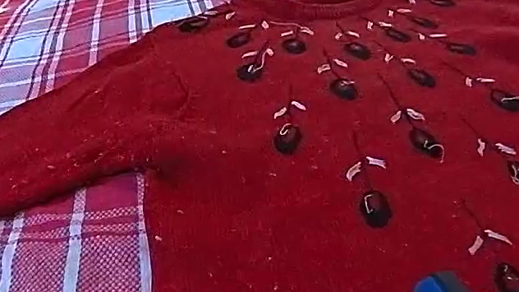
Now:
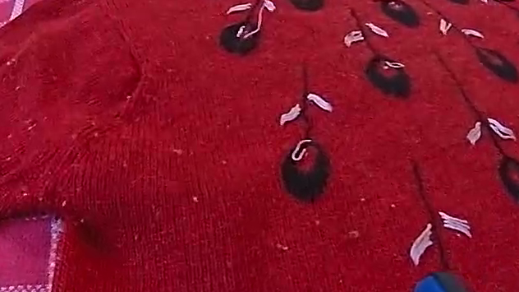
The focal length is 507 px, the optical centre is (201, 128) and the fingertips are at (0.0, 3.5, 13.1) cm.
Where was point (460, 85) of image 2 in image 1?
[391, 91]
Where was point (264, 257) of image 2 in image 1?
[263, 180]
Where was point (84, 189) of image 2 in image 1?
[159, 153]
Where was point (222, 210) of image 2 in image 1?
[239, 157]
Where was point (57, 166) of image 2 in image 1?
[141, 142]
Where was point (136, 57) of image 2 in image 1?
[184, 85]
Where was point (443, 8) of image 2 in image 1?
[390, 46]
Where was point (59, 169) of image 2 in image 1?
[142, 143]
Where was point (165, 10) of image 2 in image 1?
[200, 56]
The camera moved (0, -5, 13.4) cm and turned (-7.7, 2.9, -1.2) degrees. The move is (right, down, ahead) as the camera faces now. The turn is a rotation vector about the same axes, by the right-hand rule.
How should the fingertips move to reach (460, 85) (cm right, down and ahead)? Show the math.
Match in image 1: (391, 91)
Lens distortion: too large to triangulate
Depth ≈ 21.1 cm
Right of the camera ≈ 11.9 cm
Down from the camera ≈ -1.9 cm
From the fingertips = (right, down, depth) - fingertips = (11.9, -1.9, 21.1) - (0.0, 3.5, 13.1) = (11.9, -5.4, 8.0) cm
Between the fingers? no
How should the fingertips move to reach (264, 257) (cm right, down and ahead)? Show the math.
Match in image 1: (263, 180)
Lens distortion: small
With the camera's turn undone = (263, 180) rotated by (7.7, -2.9, 1.2) degrees = (236, 113)
Disparity in y = 113 - 257 = -144 px
Pixels from centre = 113 - 128 = -15 px
Depth = (focal length * move down - pixels from centre * move ahead) / disparity = (507 * (-5) - (-15) * 13.4) / (-144) = (-2535 - (-201)) / (-144) = -2334 / (-144) = 16.2 cm
Right of the camera ≈ 2.0 cm
Down from the camera ≈ 4.3 cm
From the fingertips = (right, down, depth) - fingertips = (2.0, 4.3, 16.2) - (0.0, 3.5, 13.1) = (2.0, 0.8, 3.1) cm
Between the fingers? no
